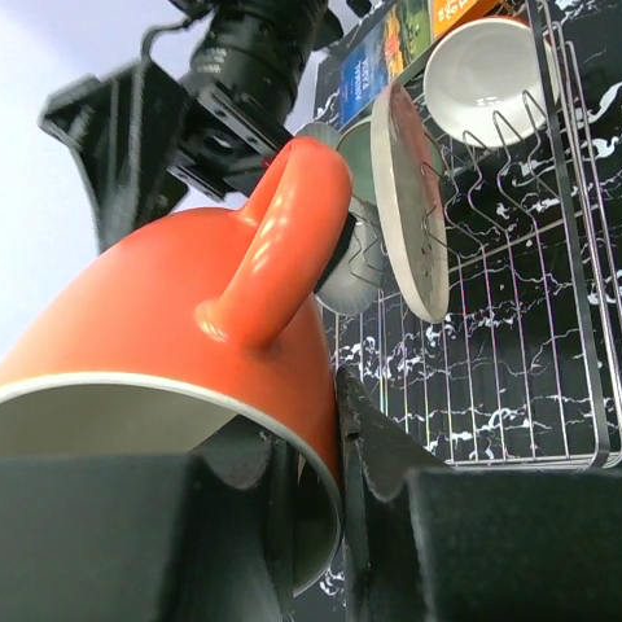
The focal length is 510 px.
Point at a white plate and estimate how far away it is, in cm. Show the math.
Pixel: (412, 264)
Edge pixels: (391, 86), (427, 320)
Apparent size = sqrt((427 - 391)^2 + (320 - 86)^2) = 237 px
Real size: about 18.7 cm
Distance = focal length * real size / apparent size = 510 * 18.7 / 237 = 40.2 cm
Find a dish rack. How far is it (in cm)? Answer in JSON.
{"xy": [522, 382], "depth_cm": 45.8}
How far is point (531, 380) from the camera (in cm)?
45.1
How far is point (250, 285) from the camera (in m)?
0.088
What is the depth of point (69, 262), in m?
0.655
